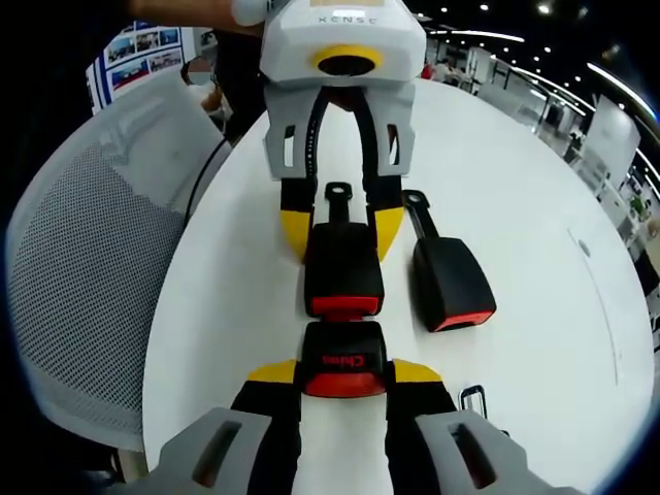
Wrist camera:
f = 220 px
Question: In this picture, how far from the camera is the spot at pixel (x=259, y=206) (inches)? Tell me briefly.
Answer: The camera is 9.0 inches from the spot at pixel (x=259, y=206).

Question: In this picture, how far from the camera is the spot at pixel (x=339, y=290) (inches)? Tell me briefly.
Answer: The camera is 5.3 inches from the spot at pixel (x=339, y=290).

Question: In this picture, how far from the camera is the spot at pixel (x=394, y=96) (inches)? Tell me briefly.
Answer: The camera is 4.3 inches from the spot at pixel (x=394, y=96).

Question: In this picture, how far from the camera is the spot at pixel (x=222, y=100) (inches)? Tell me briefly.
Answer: The camera is 45.4 inches from the spot at pixel (x=222, y=100).

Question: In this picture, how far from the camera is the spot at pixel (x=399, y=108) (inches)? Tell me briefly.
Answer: The camera is 4.5 inches from the spot at pixel (x=399, y=108).

